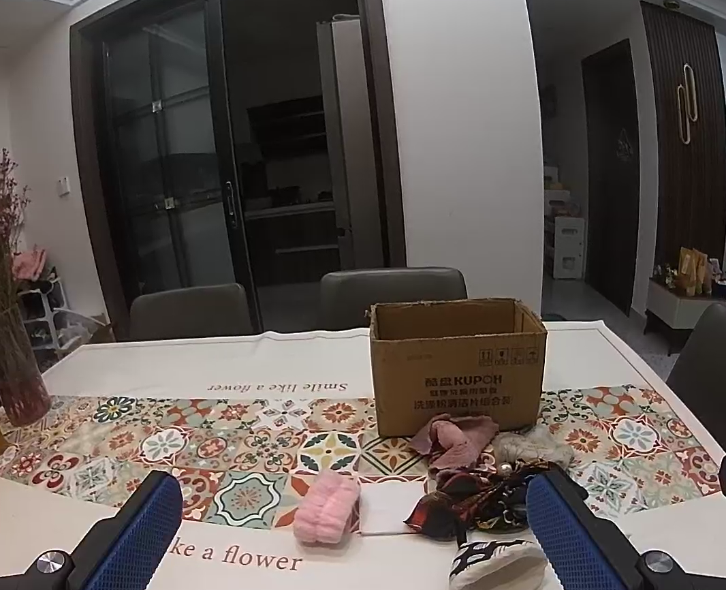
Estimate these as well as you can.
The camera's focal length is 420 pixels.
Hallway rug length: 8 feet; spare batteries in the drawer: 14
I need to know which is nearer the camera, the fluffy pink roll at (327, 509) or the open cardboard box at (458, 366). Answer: fluffy pink roll
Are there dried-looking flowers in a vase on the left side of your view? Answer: Yes, a vase of dried-looking flowers stands at the left edge of the table.
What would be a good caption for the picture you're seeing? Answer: A gripper reaches toward a dining table scattered with soft accessories and a cardboard box.
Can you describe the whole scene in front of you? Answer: I'm facing a dining table with a printed cover, holding a cardboard box, a fluffy pink item and a small heap of fabric pieces. Dark chairs stand on the far side, and behind them a dark-framed glass sliding door opens onto a dim kitchen. My two blue-padded gripper fingers show at the bottom corners.
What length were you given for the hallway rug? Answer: 8 feet
